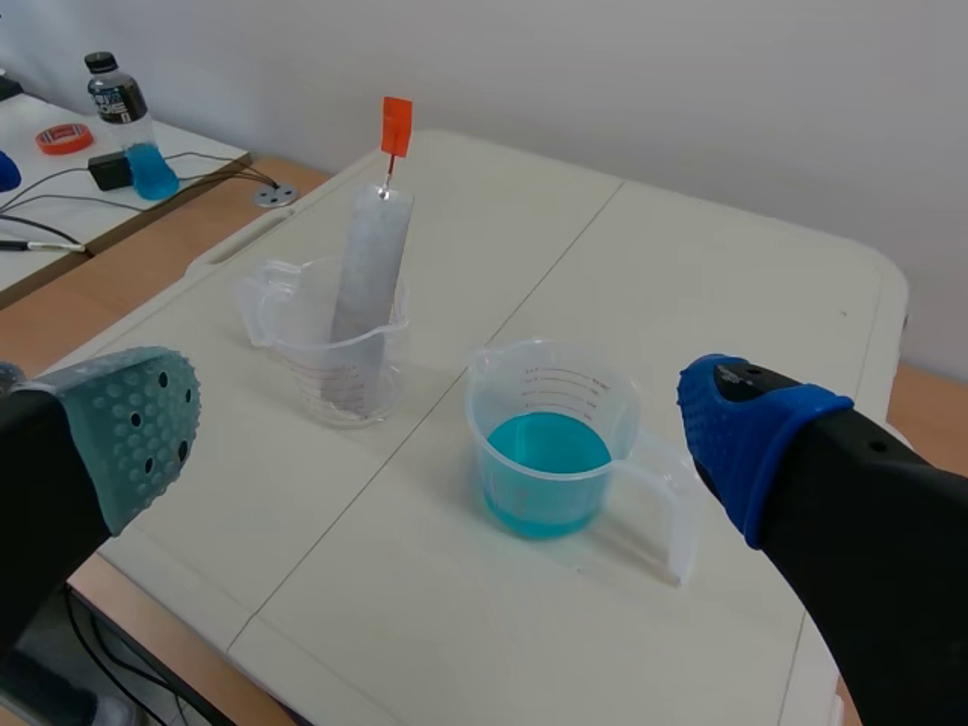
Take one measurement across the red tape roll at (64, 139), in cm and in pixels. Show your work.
True size ≈ 11.2 cm
Edge pixels: (35, 141), (92, 137)
Apparent size = √((92 - 35)² + (141 - 137)²) = 57 px
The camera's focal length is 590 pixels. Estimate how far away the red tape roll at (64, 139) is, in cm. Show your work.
Distance = focal length × true size / apparent size = 590 × 11.2 / 57 = 115.9 cm
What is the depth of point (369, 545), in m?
0.354
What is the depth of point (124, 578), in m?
0.341
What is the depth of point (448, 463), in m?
0.395
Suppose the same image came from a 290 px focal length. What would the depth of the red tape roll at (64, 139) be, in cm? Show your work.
Distance = focal length × true size / apparent size = 290 × 11.2 / 57 = 57.0 cm
